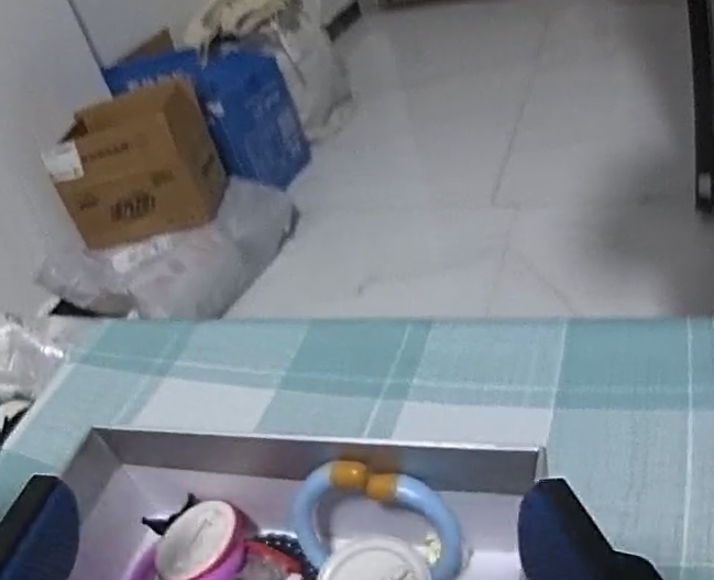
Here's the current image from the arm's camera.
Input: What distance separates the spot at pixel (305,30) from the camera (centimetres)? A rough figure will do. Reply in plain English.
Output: The spot at pixel (305,30) sits 150 centimetres from the camera.
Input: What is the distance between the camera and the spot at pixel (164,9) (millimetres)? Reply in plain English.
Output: The distance between the lens and the spot at pixel (164,9) is 1479 millimetres.
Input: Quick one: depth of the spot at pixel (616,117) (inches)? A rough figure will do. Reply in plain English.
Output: Along the camera's viewing axis, the spot at pixel (616,117) is 53 inches out.
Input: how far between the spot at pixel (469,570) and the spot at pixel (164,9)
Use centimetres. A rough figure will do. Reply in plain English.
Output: The spot at pixel (469,570) and the spot at pixel (164,9) sit about 155 centimetres from each other.
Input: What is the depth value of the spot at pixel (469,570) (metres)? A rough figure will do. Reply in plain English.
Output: The estimated depth of the spot at pixel (469,570) from the camera is 0.23 metres.
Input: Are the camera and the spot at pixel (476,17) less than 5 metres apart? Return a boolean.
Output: True
